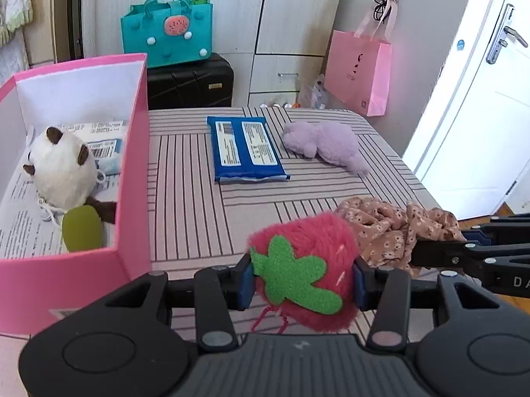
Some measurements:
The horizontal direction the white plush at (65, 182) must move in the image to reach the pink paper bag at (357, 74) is right.
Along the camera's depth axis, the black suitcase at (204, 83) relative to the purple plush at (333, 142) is farther.
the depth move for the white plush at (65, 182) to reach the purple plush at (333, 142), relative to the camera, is farther
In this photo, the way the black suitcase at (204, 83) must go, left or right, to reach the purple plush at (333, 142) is right.
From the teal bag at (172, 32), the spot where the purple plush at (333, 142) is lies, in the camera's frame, 17.2 in right, 16.5 in down and 14.2 in back.
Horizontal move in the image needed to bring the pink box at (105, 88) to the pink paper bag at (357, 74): right.
